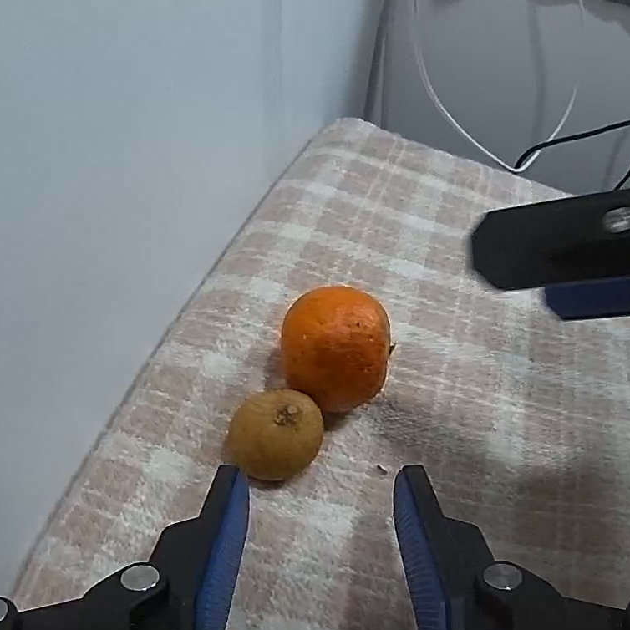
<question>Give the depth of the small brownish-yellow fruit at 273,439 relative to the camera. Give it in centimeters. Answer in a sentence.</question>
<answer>That's 13.6 centimeters.</answer>
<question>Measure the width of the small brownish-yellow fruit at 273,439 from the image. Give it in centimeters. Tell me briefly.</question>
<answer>Roughly 2.6 centimeters.</answer>
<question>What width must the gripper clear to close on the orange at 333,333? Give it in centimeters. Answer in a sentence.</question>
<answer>It's about 3.1 centimeters across.</answer>
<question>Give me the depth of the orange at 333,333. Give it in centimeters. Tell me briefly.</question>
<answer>Depth: 14.5 centimeters.</answer>
